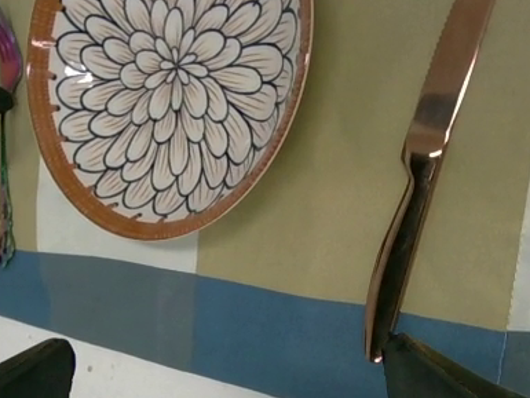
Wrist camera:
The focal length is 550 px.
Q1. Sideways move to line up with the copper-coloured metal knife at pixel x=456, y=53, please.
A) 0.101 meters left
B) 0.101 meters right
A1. B)

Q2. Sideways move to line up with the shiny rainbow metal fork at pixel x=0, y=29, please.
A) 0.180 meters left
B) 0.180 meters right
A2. A)

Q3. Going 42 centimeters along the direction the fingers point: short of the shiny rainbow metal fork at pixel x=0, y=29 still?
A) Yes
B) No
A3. B)

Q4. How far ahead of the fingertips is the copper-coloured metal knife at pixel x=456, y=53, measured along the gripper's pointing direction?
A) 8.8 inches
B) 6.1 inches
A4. B)

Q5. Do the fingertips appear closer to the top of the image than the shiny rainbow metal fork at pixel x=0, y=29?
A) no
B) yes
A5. A)

